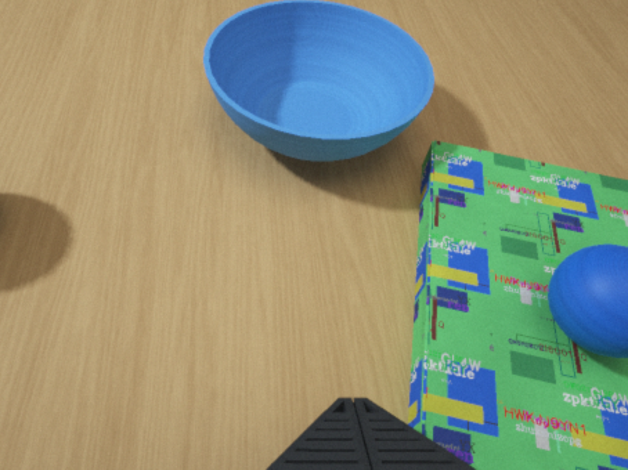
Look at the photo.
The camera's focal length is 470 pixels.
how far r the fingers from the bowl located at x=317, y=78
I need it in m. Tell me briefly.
That's about 0.217m.

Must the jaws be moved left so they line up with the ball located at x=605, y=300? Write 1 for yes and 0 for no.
0

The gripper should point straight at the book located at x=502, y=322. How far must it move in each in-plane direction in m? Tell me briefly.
Correction is 0.068m to the right and 0.009m up.

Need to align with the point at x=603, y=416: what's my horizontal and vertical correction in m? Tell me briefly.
0.096m to the right and 0.013m down, roughly.

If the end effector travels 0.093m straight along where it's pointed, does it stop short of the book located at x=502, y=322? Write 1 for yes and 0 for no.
0

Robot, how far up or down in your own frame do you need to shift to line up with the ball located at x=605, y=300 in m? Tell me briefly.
Roughly 0.033m up.

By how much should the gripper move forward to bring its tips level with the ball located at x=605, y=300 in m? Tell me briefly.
Looks like 0.016m.

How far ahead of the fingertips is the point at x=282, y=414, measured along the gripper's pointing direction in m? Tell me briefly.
Roughly 0.022m.

